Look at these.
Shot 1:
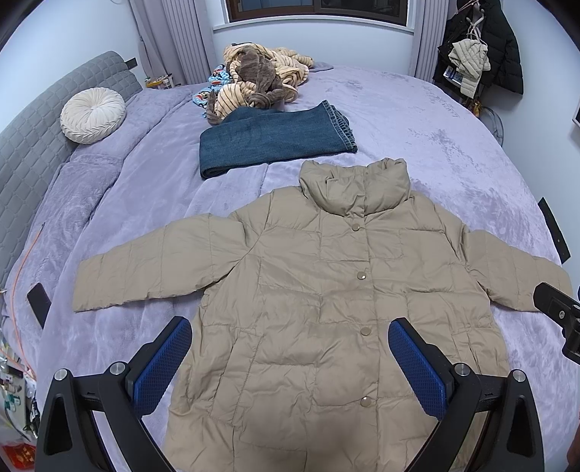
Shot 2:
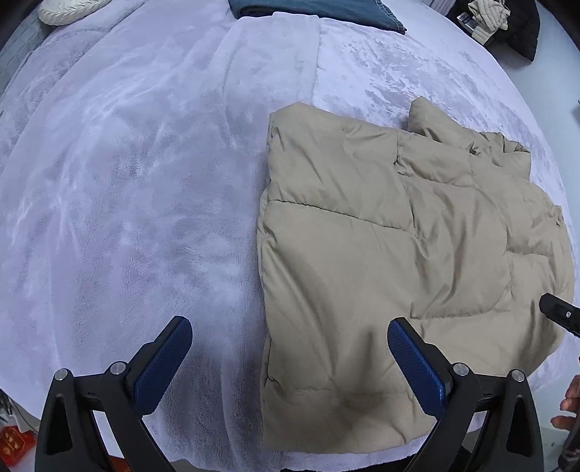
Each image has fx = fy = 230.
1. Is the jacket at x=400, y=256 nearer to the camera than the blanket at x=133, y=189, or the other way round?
jacket
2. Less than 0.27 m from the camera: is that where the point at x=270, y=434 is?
yes
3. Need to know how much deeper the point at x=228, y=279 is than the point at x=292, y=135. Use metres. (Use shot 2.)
0.034
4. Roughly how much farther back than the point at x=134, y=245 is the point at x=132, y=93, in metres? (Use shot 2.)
0.039
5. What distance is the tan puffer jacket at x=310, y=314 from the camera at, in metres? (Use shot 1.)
0.335
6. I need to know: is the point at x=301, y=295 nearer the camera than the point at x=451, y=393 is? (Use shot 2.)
no
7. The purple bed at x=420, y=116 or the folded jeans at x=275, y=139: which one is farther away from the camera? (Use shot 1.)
purple bed
